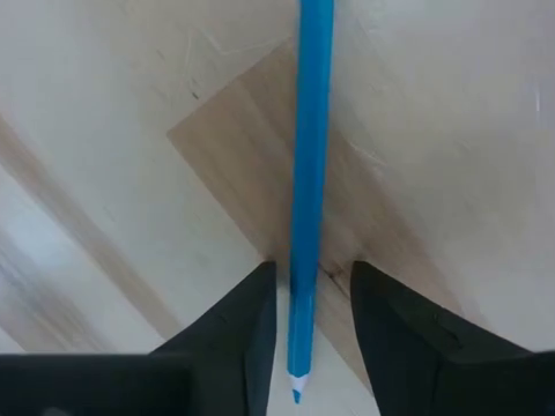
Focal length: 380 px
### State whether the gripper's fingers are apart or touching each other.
Apart

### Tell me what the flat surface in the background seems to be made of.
The surface seems to be made of wood or a wood-look material.

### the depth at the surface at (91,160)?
0.081m

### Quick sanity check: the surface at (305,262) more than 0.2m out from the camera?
no

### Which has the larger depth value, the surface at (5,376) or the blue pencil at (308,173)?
the blue pencil at (308,173)

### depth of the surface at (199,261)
0.089m

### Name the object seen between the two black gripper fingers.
A blue pencil is between the two black gripper fingers.

